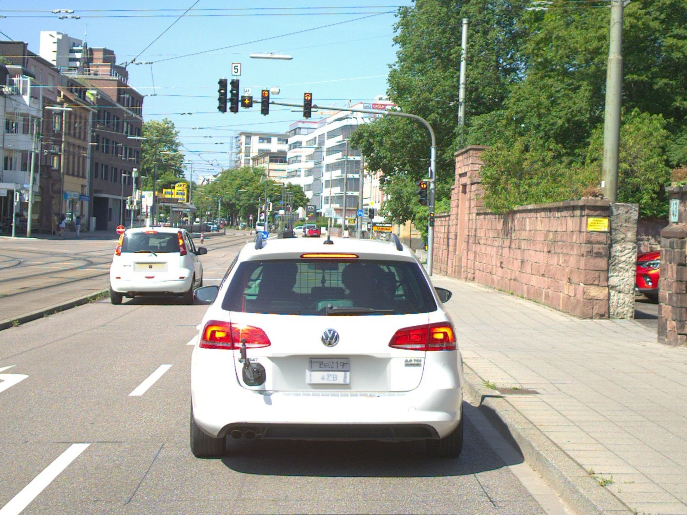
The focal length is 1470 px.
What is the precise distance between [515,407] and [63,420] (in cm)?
357

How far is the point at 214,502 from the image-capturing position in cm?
819

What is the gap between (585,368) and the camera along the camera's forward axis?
1513 centimetres

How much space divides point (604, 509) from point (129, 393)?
6813 mm

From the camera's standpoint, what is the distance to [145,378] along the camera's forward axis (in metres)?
14.8

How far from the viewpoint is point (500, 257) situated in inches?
1485

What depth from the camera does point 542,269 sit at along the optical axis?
30.4 m

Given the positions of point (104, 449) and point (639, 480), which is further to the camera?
point (104, 449)

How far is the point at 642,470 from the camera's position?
866 centimetres

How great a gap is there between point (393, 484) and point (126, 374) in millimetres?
6895

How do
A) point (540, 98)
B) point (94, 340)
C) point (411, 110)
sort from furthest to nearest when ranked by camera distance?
point (411, 110)
point (540, 98)
point (94, 340)

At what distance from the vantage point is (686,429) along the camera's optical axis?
10.5 meters

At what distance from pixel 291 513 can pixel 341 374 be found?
870mm

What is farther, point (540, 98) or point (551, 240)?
point (540, 98)

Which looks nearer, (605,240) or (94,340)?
(94,340)

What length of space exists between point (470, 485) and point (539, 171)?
26129mm

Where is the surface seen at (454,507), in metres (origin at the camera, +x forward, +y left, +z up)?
(8.11, -0.61, -1.37)

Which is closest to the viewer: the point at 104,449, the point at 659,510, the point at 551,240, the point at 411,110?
the point at 659,510

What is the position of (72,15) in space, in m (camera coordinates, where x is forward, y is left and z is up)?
(29.57, 5.45, 4.85)

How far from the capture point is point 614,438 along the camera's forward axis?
1001 cm

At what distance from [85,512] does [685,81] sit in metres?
39.1

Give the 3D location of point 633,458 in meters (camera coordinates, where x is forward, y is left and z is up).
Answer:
(9.28, -1.82, -1.26)

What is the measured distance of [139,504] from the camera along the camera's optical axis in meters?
8.10
